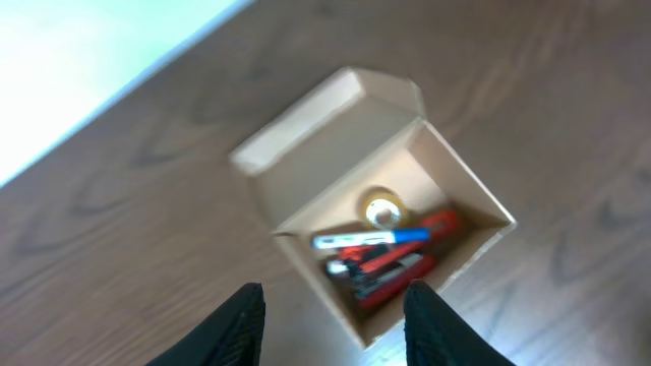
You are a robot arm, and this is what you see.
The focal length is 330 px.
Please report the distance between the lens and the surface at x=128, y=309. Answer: 42.5cm
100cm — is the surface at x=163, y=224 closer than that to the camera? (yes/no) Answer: yes
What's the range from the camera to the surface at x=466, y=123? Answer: 43.5cm
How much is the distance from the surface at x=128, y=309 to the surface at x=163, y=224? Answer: 11.7cm
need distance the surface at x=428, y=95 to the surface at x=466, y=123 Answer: 6.3cm
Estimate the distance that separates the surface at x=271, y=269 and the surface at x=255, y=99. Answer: 23.4cm
